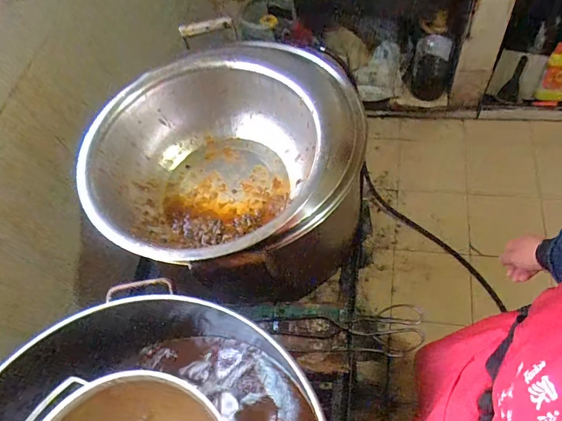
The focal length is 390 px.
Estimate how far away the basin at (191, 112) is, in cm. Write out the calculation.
Endpoints: (77, 155), (365, 153)
True span ≈ 43.0 cm
Span in the image = √((365 - 77)² + (155 - 153)²) = 288 px
Distance from the camera = focal length · true span / span in the image = 390 · 43.0 / 288 = 58.2 cm
